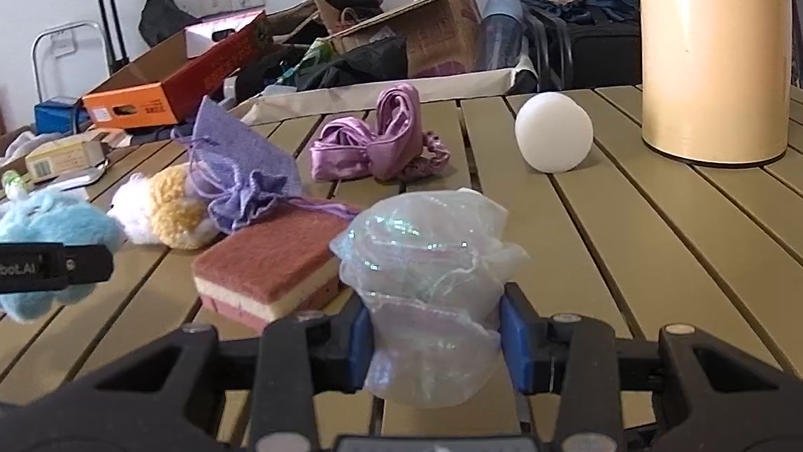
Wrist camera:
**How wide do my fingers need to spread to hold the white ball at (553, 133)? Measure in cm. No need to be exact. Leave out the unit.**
6

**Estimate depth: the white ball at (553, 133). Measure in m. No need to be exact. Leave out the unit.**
0.40

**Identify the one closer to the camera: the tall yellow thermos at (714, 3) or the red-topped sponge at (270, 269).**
red-topped sponge

